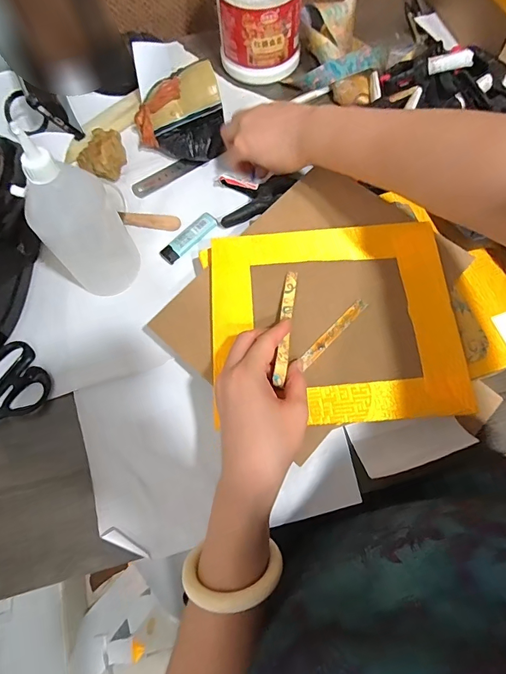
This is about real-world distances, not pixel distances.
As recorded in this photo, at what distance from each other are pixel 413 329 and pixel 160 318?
0.251m

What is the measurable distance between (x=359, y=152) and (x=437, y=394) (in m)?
0.224

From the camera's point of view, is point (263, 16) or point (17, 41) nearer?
point (263, 16)

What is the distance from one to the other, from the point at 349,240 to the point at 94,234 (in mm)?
257

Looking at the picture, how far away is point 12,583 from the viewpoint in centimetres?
36.4

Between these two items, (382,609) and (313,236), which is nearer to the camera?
(382,609)

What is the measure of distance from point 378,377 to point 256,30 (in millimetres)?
467

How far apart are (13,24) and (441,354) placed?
2.248 ft

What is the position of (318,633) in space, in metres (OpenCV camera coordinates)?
(0.036, 0.163, 0.219)

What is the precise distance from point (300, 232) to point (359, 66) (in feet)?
0.944

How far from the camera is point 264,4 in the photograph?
1.594ft

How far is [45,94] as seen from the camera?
0.615 metres

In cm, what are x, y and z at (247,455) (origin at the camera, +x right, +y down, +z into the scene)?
(-0.4, 8.8, 29.6)

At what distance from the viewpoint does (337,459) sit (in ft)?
1.286

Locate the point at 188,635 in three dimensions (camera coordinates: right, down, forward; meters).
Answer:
(-0.050, 0.232, 0.310)

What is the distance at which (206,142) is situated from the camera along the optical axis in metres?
0.497

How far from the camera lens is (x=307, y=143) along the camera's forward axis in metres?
0.386

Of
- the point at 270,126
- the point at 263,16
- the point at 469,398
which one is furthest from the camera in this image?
the point at 263,16

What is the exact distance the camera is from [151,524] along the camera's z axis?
37.4cm

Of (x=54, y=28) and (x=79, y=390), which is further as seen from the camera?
(x=54, y=28)

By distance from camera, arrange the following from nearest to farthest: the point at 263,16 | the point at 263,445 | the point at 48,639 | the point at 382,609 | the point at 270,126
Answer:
the point at 382,609
the point at 263,445
the point at 270,126
the point at 263,16
the point at 48,639

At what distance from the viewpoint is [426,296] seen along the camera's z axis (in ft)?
1.272

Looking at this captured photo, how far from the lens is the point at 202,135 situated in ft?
1.629
